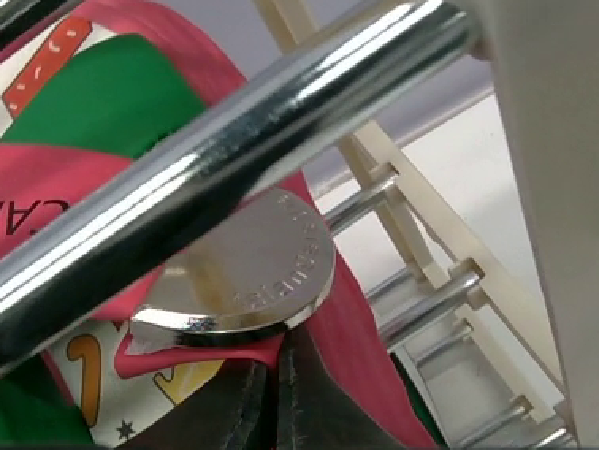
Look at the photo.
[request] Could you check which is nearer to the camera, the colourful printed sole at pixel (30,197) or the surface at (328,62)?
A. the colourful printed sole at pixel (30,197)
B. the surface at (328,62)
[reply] B
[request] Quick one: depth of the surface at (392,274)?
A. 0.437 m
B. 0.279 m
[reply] A
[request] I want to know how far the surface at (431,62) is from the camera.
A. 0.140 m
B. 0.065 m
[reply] B
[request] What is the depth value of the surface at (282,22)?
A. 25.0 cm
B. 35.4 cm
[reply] A
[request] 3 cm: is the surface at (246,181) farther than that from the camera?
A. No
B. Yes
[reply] B
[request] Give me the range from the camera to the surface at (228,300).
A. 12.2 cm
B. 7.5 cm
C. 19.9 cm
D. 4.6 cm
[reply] A
